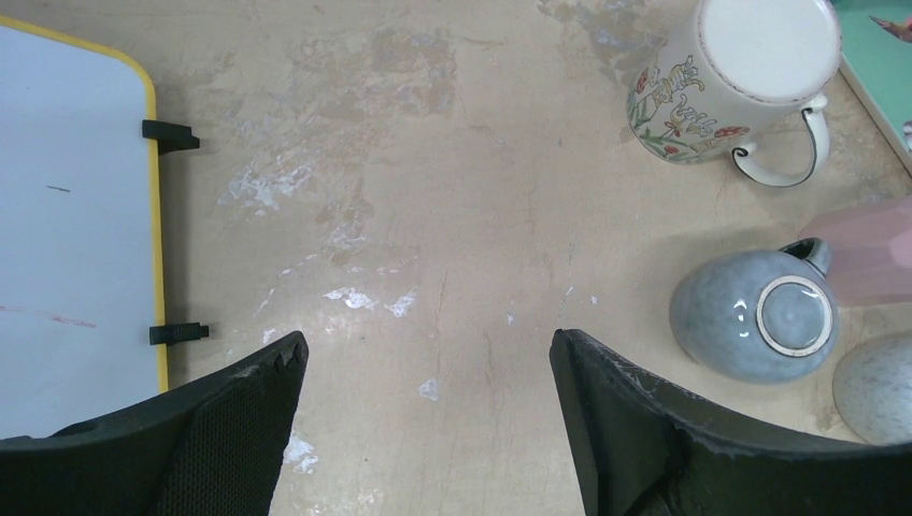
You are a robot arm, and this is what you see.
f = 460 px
Approach-axis distance from fingertips to the cream mug, please. Measure in inches. A rough figure will do.
Looks like 8 inches.
Please report the left/right offset of the cream mug from the gripper. Measure in inches. A rough figure will do.
From here, 7 inches to the right.
